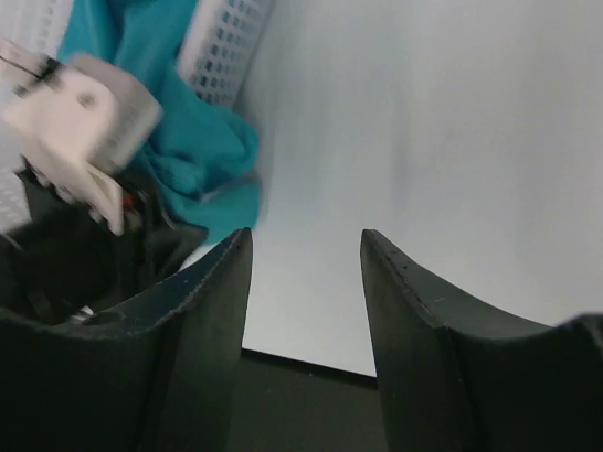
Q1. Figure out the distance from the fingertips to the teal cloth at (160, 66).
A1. 6.8 inches.

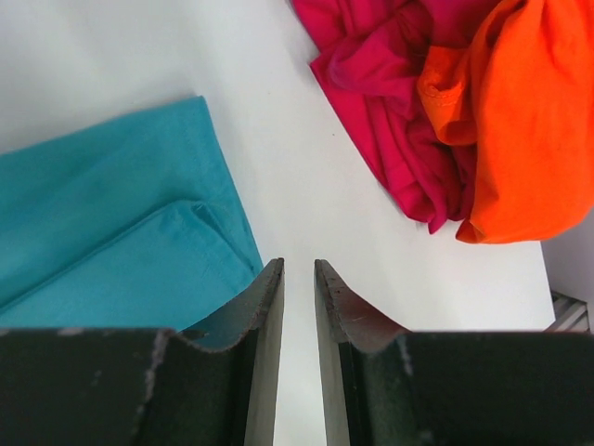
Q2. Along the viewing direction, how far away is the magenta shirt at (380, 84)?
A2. 9.0 inches.

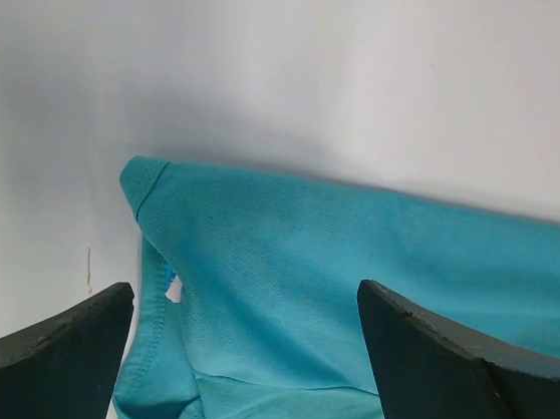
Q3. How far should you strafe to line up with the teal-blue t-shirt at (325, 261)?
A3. 1.6 inches to the right.

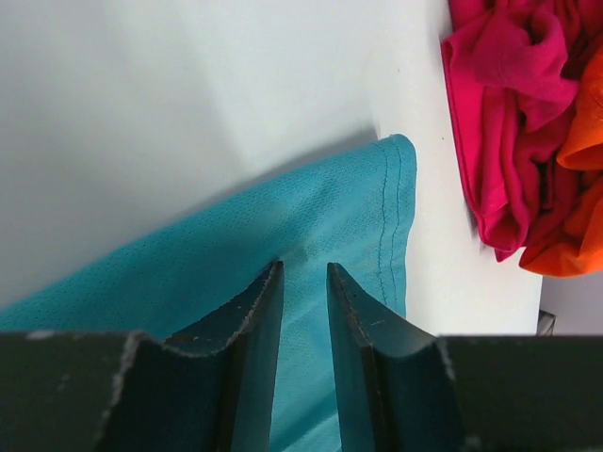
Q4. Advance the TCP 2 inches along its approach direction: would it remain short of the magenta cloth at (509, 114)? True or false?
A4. True.

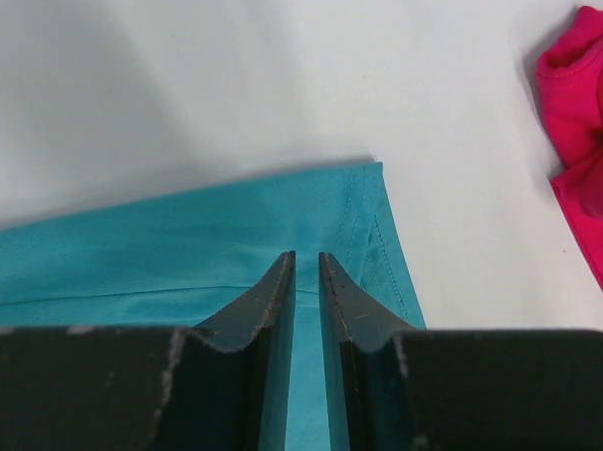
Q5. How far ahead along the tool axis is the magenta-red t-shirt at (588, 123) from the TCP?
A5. 3.9 inches.

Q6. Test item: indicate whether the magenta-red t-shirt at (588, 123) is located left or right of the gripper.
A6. Right.

